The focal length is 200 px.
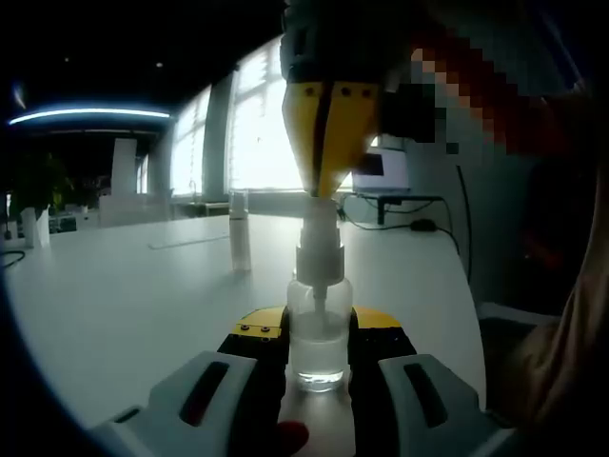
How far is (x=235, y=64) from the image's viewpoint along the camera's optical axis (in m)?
2.099

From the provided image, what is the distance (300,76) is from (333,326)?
0.429ft

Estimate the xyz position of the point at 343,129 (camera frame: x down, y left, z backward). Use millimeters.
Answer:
(-42, -15, -85)

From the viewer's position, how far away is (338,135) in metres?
0.086

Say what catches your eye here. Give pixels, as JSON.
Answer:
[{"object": "white bench", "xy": [143, 295]}, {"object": "clear pump bottle", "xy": [319, 333]}]

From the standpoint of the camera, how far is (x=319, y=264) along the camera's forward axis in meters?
0.087

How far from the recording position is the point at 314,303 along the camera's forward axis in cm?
9.0

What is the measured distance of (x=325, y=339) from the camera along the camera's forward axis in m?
0.089

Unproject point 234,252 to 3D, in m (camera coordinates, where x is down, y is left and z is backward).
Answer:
(0.051, 0.123, -0.310)

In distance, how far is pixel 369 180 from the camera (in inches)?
35.60

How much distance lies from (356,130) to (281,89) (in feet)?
7.033

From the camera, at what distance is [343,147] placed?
0.286 ft

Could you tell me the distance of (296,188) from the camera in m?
1.885
